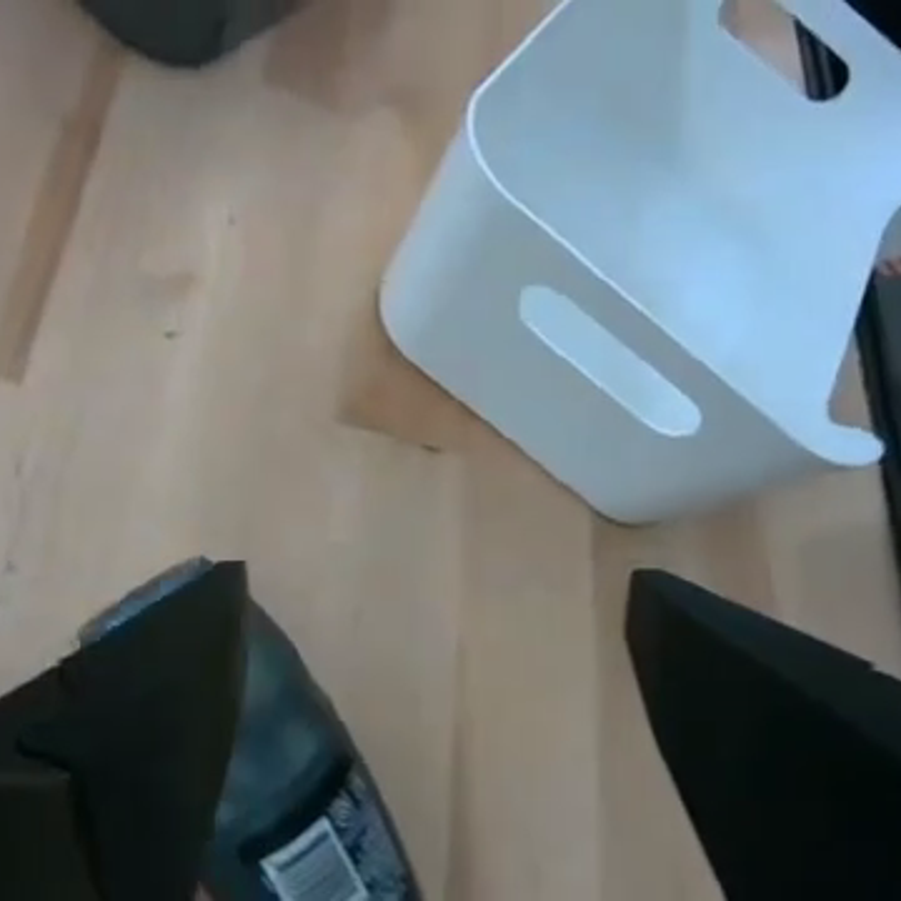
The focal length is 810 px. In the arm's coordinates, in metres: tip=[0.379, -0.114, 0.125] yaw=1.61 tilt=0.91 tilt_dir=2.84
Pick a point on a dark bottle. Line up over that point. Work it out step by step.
Dark bottle: pixel (306, 847)
Where the gripper would land: (278, 700)
Offset right in the image ≈ 0.009 m
Offset up in the image ≈ -0.027 m
Image right, in the arm's axes = (cos(yaw), sin(yaw)) = (cos(1.61), sin(1.61)) = (-0.039, 0.999)
Image up, in the arm's axes = (-sin(yaw), cos(yaw)) = (-0.999, -0.039)
Move = offset right · image right + offset up · image up = 0.009 · (-0.039, 0.999) + (-0.027) · (-0.999, -0.039) = (0.027, 0.010) m
Goal = tip + move = (0.379, -0.114) + (0.027, 0.010) = (0.406, -0.104) m
Distance to move = √(0.027² + 0.010²) = 0.029 m
Already lined up (within 0.02 m)? 0.029 ≥ 0.02, so no
